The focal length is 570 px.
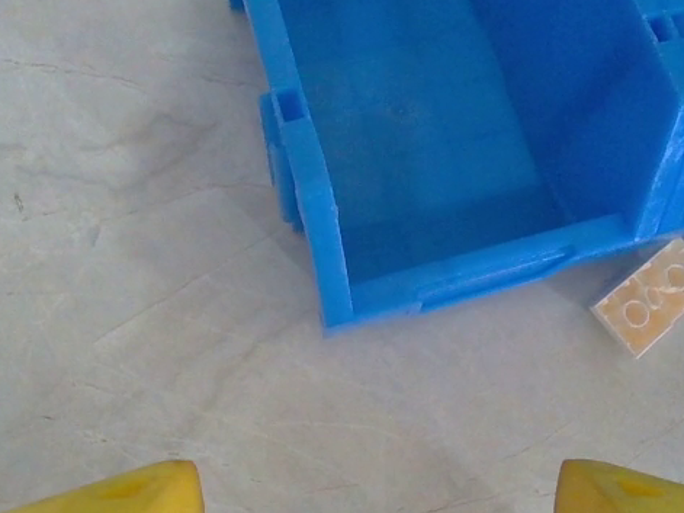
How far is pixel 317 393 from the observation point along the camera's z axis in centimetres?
27.4

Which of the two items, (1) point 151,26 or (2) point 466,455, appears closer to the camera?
(2) point 466,455

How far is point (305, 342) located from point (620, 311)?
0.509ft

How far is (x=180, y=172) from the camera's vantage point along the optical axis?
11.89 inches

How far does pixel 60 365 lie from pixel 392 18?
0.843 feet

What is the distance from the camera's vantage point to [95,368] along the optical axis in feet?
0.890

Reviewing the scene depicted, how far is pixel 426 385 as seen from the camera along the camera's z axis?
27.8 cm

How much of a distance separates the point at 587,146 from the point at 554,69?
1.68 inches

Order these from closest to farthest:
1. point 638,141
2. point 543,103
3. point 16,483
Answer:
point 638,141
point 16,483
point 543,103

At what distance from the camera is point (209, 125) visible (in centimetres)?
31.0

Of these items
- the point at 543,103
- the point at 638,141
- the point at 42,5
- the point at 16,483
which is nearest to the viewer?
the point at 638,141

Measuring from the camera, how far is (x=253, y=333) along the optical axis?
280mm

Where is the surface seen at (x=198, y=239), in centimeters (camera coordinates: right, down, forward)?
(-7.2, -0.9, 29.2)

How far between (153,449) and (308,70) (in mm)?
212

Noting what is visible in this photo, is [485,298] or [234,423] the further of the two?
[485,298]

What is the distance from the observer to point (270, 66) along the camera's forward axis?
0.196 m

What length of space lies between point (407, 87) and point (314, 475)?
21.1 cm

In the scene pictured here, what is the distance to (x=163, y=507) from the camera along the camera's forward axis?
78 millimetres

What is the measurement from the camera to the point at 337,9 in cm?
33.4

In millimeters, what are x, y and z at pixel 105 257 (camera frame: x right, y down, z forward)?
(-116, 1, 287)

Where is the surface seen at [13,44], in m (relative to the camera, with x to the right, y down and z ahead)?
(-0.176, -0.114, 0.317)

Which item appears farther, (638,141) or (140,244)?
(140,244)

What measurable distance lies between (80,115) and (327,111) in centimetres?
12.9
